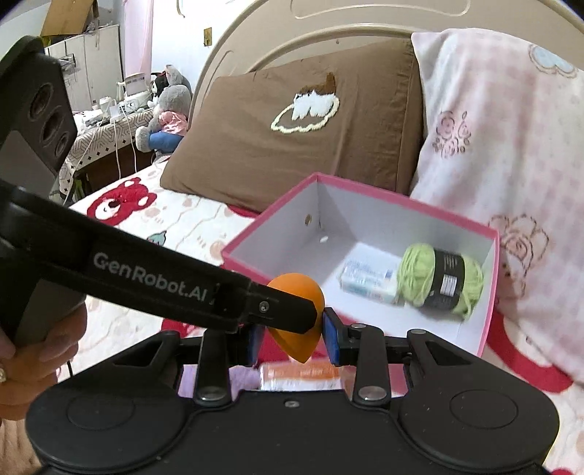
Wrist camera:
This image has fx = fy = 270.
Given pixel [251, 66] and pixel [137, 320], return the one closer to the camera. pixel [137, 320]
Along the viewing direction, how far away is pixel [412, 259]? Close to 321 mm.
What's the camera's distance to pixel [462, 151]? Looks like 295 mm.
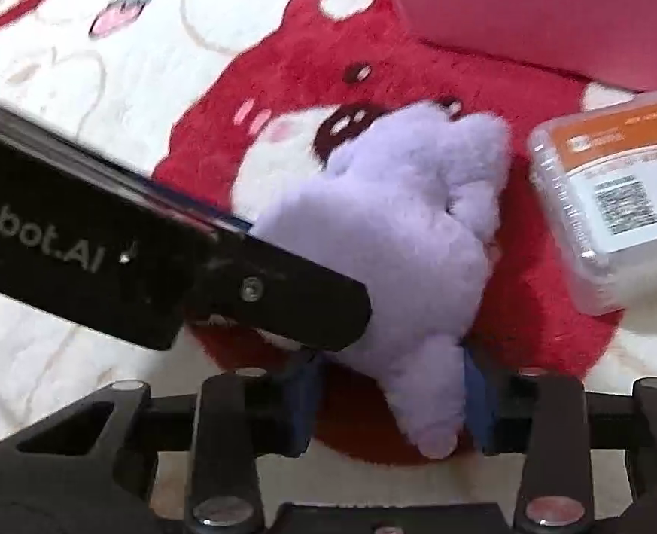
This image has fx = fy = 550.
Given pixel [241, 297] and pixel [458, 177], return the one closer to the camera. pixel [241, 297]
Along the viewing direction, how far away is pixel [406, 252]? Close to 134 mm.
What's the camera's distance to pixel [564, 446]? Looks like 72 mm.
